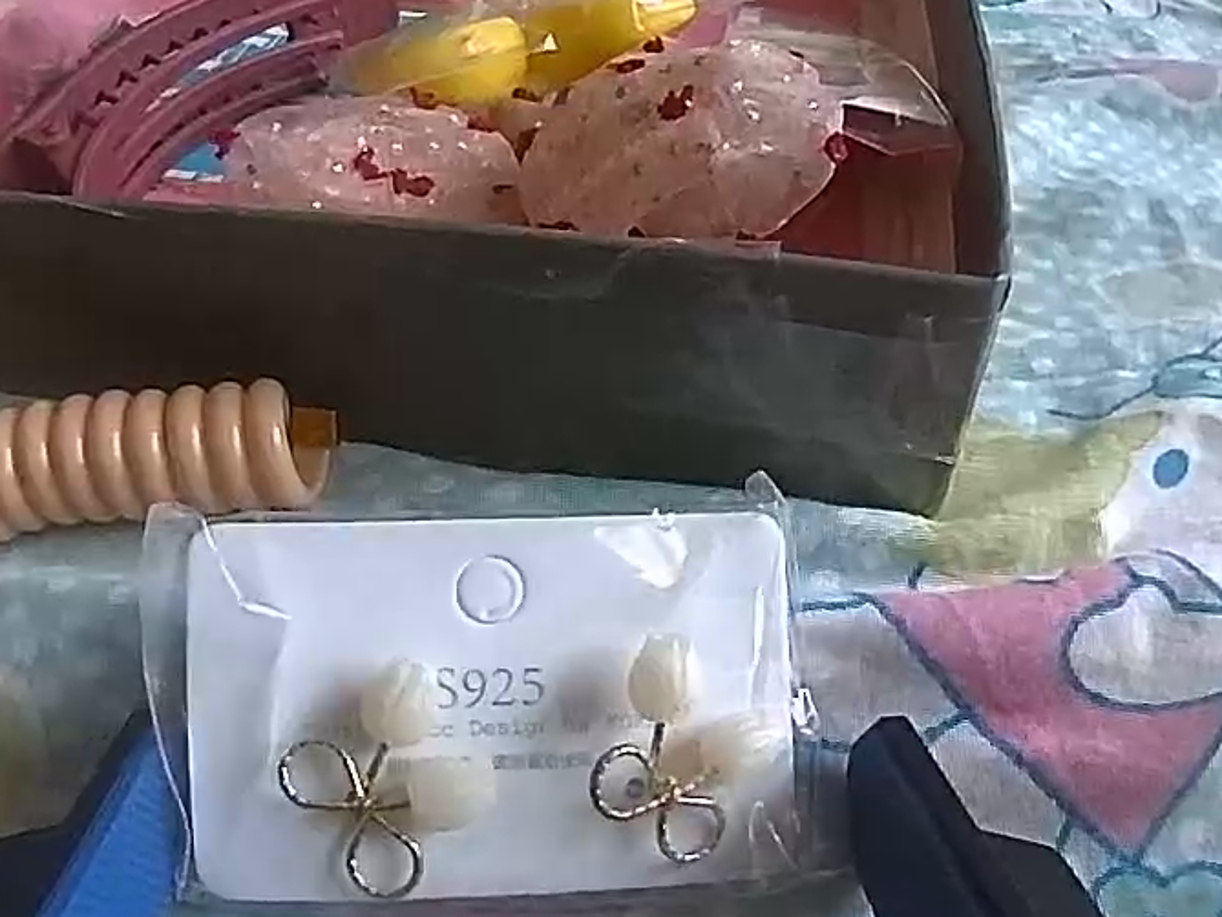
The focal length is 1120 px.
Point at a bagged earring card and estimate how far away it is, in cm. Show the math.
Position in the image: (484, 693)
Opposite edges: (155, 716), (794, 696)
Apparent span = √((794 - 155)² + (716 - 696)²) = 639 px
True span ≈ 6.5 cm
Distance = focal length · true span / apparent span = 1120 · 6.5 / 639 = 11.4 cm
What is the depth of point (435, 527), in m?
0.113
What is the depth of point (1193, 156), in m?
0.214
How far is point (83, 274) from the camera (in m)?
0.146
